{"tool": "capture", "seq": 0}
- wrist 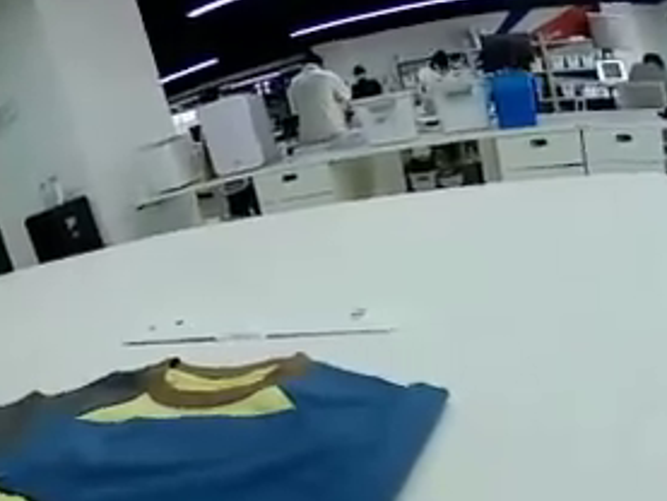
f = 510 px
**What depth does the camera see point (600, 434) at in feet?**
0.8 ft.

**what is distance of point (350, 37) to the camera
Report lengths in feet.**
20.2 ft.

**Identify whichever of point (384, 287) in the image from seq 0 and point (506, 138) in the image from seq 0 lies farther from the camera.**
Point (506, 138) in the image from seq 0.

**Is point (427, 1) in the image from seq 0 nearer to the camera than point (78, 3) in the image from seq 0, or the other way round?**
Point (78, 3) in the image from seq 0.

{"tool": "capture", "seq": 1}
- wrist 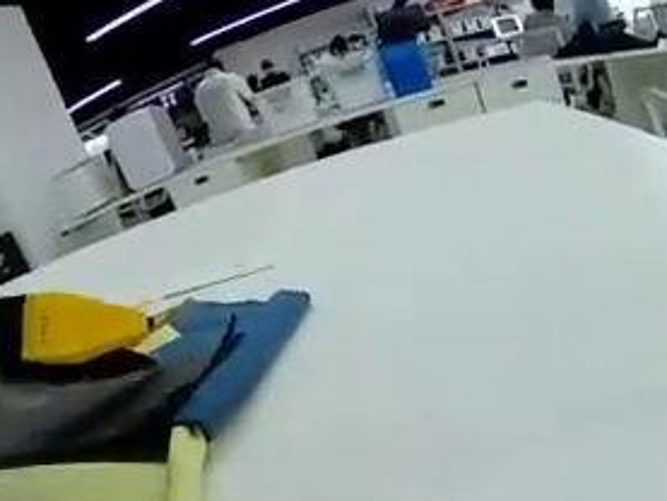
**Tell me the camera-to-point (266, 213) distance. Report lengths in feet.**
2.3 ft.

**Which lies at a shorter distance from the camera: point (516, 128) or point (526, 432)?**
Point (526, 432).

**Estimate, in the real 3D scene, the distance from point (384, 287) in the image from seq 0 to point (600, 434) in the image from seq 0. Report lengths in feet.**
1.0 ft.

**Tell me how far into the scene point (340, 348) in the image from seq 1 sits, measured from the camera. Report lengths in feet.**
0.9 ft.

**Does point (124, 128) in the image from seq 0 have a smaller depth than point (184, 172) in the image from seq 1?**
No.

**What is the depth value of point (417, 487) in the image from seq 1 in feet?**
0.5 ft.

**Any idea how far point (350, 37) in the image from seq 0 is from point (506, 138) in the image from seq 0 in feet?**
15.4 ft.

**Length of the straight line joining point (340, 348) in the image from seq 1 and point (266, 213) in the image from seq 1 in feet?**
1.5 ft.

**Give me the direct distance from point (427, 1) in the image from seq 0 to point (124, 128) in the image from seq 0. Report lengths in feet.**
14.3 ft.

